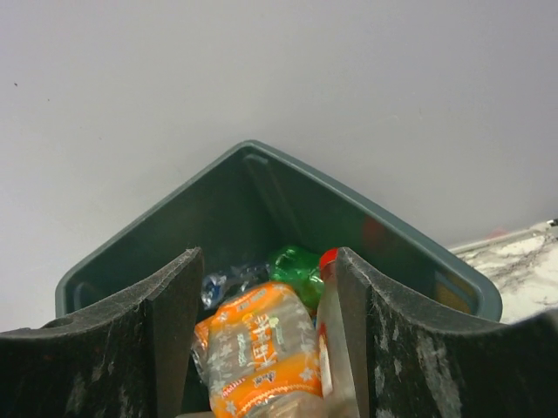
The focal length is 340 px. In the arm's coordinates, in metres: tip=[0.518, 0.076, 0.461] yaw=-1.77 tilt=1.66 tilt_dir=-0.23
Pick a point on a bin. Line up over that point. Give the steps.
Bin: at (258, 200)
Where the gripper would land: (340, 368)
Error right in the picture ≈ -0.084 m
Error up in the picture ≈ 0.236 m
Picture right, in the arm's axes = (cos(yaw), sin(yaw)) = (cos(-1.77), sin(-1.77)) = (-0.198, -0.980)
Picture up, in the arm's axes = (-sin(yaw), cos(yaw)) = (0.980, -0.198)
Move = error right × picture right + error up × picture up = -0.084 × (-0.198, -0.980) + 0.236 × (0.980, -0.198) = (0.248, 0.036) m
Goal = tip + move = (0.518, 0.076) + (0.248, 0.036) = (0.766, 0.112) m
Length of the move = √(0.248² + 0.036²) = 0.251 m
Lined up to begin with (within 0.02 m)? 0.251 ≥ 0.02, so no
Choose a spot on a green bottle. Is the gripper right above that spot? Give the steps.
Green bottle: at (293, 266)
Where the gripper would land: (340, 368)
Error right in the picture ≈ -0.057 m
Error up in the picture ≈ 0.162 m
Picture right, in the arm's axes = (cos(yaw), sin(yaw)) = (cos(-1.77), sin(-1.77)) = (-0.198, -0.980)
Picture up, in the arm's axes = (-sin(yaw), cos(yaw)) = (0.980, -0.198)
Move = error right × picture right + error up × picture up = -0.057 × (-0.198, -0.980) + 0.162 × (0.980, -0.198) = (0.170, 0.024) m
Goal = tip + move = (0.518, 0.076) + (0.170, 0.024) = (0.688, 0.100) m
Length of the move = √(0.170² + 0.024²) = 0.172 m
Lined up (within 0.02 m)? 0.172 ≥ 0.02, so no
